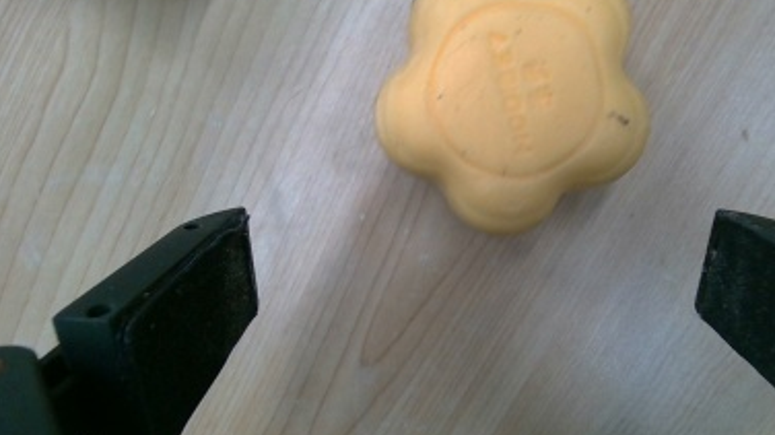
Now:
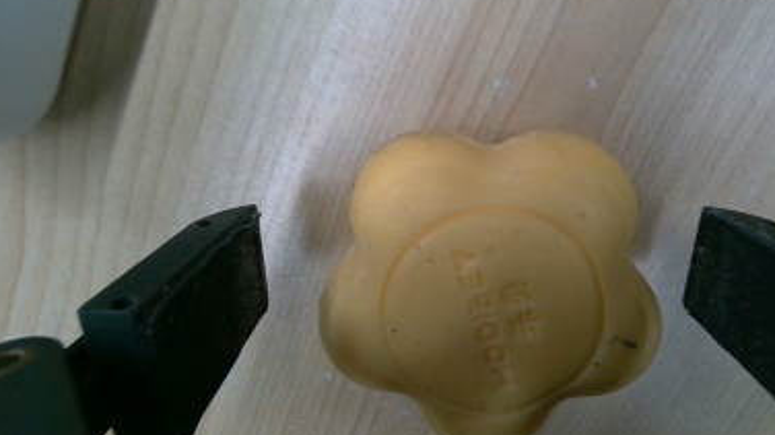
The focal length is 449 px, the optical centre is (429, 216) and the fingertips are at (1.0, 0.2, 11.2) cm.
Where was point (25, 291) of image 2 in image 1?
[112, 127]
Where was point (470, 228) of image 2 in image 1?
[505, 15]
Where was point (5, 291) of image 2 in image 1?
[95, 125]
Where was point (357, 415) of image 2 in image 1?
[382, 257]
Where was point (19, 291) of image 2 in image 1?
[107, 127]
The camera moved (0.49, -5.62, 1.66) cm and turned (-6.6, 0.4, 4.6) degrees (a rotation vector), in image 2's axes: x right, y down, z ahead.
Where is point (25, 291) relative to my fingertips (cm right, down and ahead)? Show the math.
In image 1: (112, 127)
Lens distortion: small
With the camera's turn undone = (112, 127) rotated by (6.6, -0.4, -4.6) degrees = (90, 98)
Disparity in y = 98 - 291 = -193 px
Pixels from centre = 98 - 216 = -118 px
Depth = (focal length × move down - pixels from centre × move ahead) / disparity = (449 × (-5.62) - (-118) × 1.66) / (-193) = (-2523.38 - (-195.88)) / (-193) = -2327.5 / (-193) = 12.1 cm
Right of the camera = (x - centre x) × depth / focal length = (25 - 429) × 12.1 / 449 = -10.9 cm
Down from the camera = (y - centre y) × depth / focal length = (291 - 216) × 12.1 / 449 = 2.0 cm
From the fingertips = (right, down, depth) - fingertips = (-10.9, 2.0, 12.1) - (1.0, 0.2, 11.2) = (-11.9, 1.8, 0.9) cm
Would the fingertips close on that exact spot? no
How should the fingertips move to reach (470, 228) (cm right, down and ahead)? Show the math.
In image 1: (505, 15)
Lens distortion: small
With the camera's turn undone = (505, 15) rotated by (6.6, -0.4, -4.6) degrees = (487, -56)
Disparity in y = -56 - 228 = -284 px
Pixels from centre = -56 - 216 = -272 px
Depth = (focal length × move down - pixels from centre × move ahead) / disparity = (449 × (-5.62) - (-272) × 1.66) / (-284) = (-2523.38 - (-451.52)) / (-284) = -2071.86 / (-284) = 7.3 cm
Right of the camera = (x - centre x) × depth / focal length = (470 - 429) × 7.3 / 449 = 0.7 cm
Down from the camera = (y - centre y) × depth / focal length = (228 - 216) × 7.3 / 449 = 0.2 cm
From the fingertips = (right, down, depth) - fingertips = (0.7, 0.2, 7.3) - (1.0, 0.2, 11.2) = (-0.3, 0.0, -3.9) cm
Would the fingertips close on that exact spot? maybe
